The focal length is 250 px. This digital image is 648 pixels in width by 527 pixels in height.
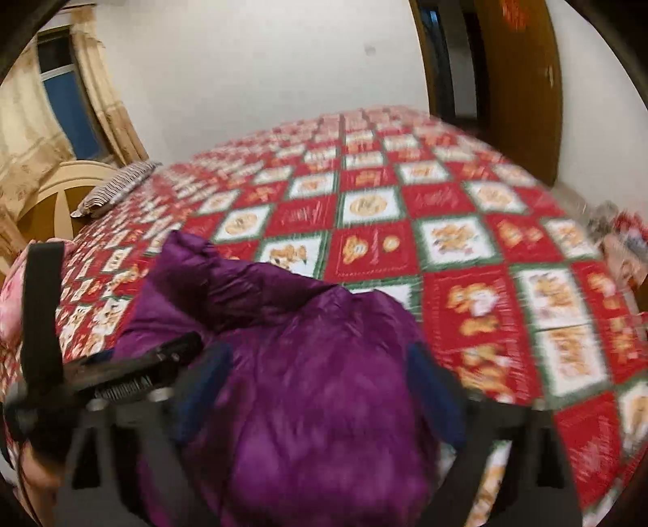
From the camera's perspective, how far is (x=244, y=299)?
0.616 feet

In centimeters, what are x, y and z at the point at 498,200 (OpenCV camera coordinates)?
(24.5, -10.3, 26.0)

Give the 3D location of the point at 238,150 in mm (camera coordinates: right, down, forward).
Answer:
(-296, -468, 805)

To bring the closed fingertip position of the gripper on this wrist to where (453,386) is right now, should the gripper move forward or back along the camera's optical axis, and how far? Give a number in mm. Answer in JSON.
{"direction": "back", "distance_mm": 52}

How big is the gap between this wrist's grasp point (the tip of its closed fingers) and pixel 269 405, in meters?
0.05

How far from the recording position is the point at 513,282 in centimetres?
17.5

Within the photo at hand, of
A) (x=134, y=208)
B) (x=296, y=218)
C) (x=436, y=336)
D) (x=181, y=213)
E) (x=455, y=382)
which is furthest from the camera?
(x=134, y=208)

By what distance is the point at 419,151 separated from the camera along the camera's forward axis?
416mm

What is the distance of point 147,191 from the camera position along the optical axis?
2.747ft

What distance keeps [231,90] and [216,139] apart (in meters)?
0.42

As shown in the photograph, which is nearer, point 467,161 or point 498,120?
point 467,161

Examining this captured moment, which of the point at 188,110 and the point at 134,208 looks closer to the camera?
the point at 134,208

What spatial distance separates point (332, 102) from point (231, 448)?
1953mm

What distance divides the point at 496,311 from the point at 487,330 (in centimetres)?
2.2

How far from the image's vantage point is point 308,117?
5.165 feet

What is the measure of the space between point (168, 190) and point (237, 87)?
51.40 inches

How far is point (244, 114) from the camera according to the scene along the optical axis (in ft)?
5.01

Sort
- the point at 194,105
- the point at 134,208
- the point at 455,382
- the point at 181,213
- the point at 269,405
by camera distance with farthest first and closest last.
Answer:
the point at 194,105, the point at 134,208, the point at 181,213, the point at 269,405, the point at 455,382

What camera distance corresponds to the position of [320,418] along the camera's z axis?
123mm

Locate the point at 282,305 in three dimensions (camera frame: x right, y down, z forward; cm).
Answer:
(-2.8, 2.2, 19.0)

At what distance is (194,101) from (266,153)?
149.7cm

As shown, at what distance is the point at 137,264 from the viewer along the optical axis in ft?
1.21

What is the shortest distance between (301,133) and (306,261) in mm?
668

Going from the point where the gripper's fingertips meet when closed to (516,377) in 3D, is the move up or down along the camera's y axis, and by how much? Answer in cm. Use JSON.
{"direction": "down", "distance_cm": 3.5}

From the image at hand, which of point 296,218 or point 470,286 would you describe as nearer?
point 470,286

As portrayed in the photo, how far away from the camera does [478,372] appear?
0.14m

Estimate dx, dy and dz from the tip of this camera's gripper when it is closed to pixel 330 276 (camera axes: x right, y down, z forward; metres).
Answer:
(0.010, -0.036, 0.108)
